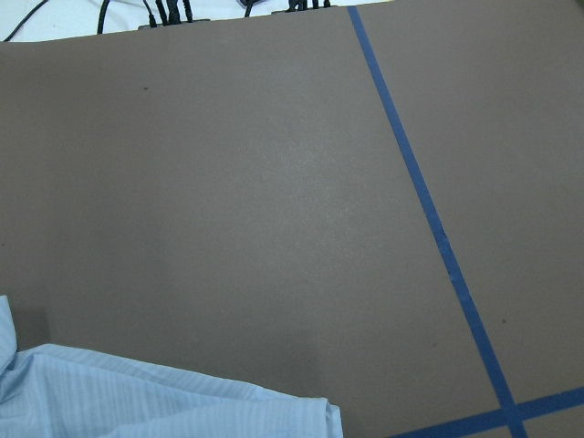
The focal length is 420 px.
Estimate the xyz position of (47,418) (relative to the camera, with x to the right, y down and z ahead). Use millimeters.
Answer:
(-152, 125, 261)

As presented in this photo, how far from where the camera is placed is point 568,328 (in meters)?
0.299

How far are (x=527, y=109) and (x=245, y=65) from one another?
268 mm

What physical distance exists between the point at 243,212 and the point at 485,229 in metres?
0.192

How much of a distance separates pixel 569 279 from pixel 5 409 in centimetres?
39.9

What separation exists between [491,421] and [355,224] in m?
0.160

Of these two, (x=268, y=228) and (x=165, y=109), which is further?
(x=165, y=109)

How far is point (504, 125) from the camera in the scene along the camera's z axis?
38.2cm

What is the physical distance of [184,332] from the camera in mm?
289

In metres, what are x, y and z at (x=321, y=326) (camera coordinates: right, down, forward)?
(0.020, 0.076, 0.294)

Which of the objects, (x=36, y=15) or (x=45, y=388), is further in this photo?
(x=36, y=15)

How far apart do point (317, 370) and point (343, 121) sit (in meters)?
0.214

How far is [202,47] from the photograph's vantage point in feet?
1.354

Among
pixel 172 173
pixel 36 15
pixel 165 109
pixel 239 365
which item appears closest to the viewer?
pixel 239 365

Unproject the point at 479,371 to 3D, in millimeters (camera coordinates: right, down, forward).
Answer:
(125, 104, 284)

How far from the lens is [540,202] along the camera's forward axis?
0.347 metres

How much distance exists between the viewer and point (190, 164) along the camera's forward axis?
13.84 inches

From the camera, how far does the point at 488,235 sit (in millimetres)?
331

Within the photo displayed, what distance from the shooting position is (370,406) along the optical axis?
0.271 m

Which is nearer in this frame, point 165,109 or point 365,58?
point 165,109

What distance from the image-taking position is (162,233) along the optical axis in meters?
0.323

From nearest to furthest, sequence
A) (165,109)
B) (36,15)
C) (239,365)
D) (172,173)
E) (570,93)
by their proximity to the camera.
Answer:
(239,365) → (172,173) → (165,109) → (570,93) → (36,15)

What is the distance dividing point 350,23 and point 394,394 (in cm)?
35.6
